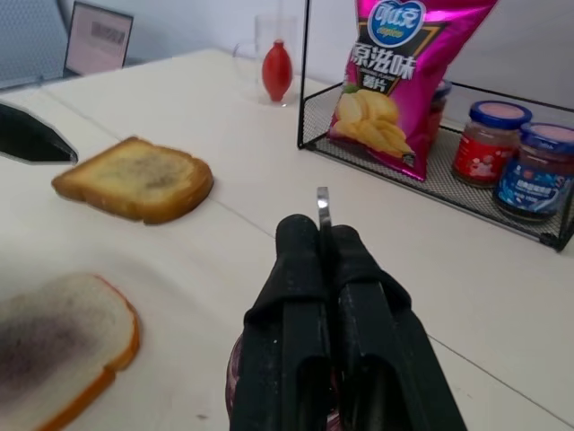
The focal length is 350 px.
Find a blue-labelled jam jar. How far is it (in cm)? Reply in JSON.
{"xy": [536, 180], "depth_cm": 33.1}
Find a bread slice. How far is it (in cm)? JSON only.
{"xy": [140, 180], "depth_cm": 36.5}
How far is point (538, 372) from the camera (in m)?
0.234
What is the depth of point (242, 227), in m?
0.339
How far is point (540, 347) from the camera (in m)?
0.249
